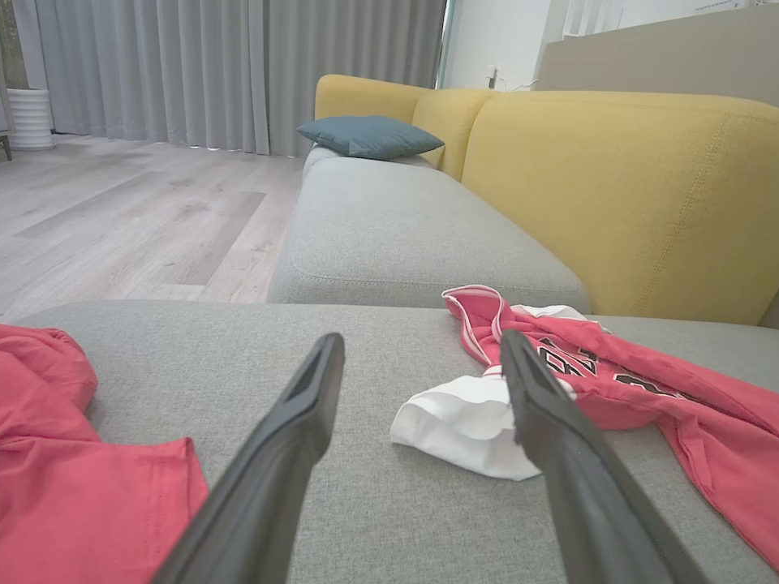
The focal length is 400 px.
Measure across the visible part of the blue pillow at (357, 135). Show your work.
Real size ≈ 64.9 cm
Edge pixels: (298, 130), (443, 143)
Apparent size = √((443 − 298)² + (143 − 130)²) = 146 px
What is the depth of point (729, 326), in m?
0.576
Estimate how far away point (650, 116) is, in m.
0.687
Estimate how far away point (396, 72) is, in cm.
328.7
